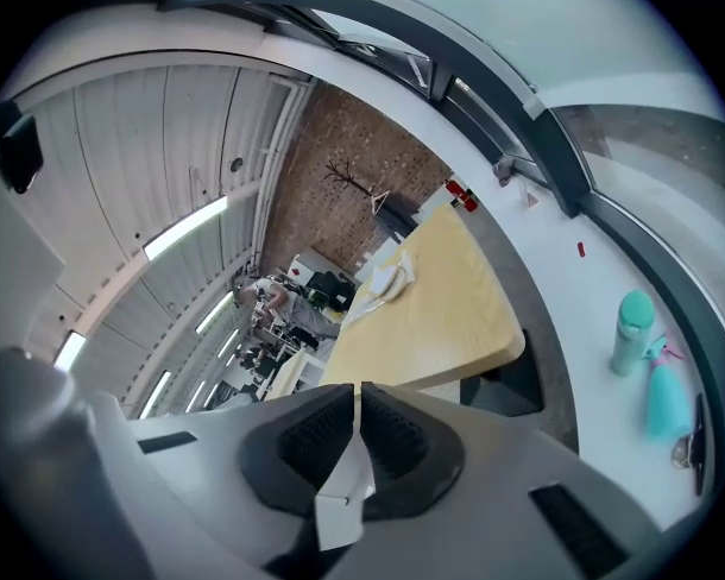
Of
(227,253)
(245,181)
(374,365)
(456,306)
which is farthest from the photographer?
(227,253)

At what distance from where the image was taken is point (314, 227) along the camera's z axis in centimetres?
333.0

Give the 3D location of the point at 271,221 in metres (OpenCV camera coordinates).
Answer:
(-1.933, -1.475, 3.475)

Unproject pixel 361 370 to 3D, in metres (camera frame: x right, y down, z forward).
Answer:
(-0.001, 0.190, 0.401)

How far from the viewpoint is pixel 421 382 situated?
0.24 m

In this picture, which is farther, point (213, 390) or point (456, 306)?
point (213, 390)

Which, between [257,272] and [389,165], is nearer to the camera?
[389,165]

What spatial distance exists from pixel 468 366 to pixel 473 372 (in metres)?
0.02

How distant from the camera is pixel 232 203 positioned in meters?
2.30

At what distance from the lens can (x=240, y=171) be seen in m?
2.21

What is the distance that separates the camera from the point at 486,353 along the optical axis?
6.93 inches

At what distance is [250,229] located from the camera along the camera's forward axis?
3.68 metres

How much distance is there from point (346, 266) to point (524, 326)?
3350 mm

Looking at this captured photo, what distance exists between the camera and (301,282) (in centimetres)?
355.4

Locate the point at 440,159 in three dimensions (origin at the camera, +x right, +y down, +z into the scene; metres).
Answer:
(1.018, -1.706, 1.969)

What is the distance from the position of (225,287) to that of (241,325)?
4.471ft

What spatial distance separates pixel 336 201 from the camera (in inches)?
111.77

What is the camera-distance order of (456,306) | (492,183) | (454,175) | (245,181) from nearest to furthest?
(456,306)
(492,183)
(454,175)
(245,181)

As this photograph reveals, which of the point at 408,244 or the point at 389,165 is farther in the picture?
the point at 389,165

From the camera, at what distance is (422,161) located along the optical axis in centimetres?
205.0

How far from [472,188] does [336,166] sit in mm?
2043

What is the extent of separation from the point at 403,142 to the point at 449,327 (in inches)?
104.12

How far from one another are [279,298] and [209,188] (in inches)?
75.63
